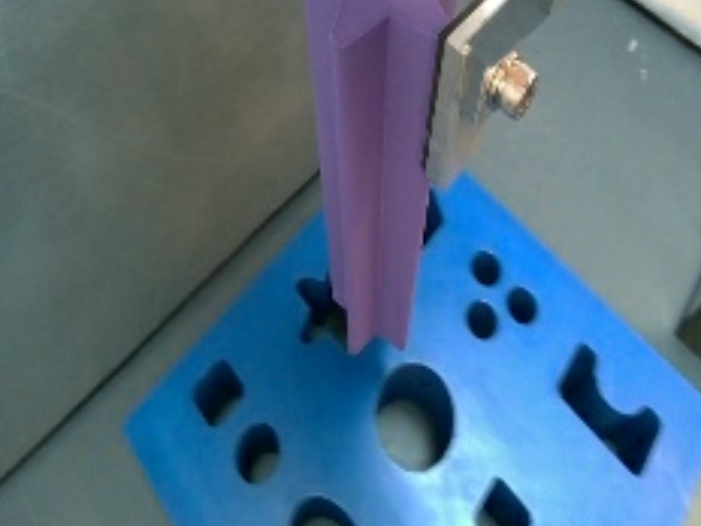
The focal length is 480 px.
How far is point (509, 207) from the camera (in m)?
0.37
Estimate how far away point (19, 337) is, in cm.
26.3
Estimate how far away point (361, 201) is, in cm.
15.9
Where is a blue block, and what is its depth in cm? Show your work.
Position in the image: (554, 427)
Endpoints: (167, 379), (681, 379)
Size in the image = 681 - 167 = 514 px
True size ≈ 28.4 cm
Distance = focal length * true size / size in the image = 480 * 28.4 / 514 = 26.5 cm
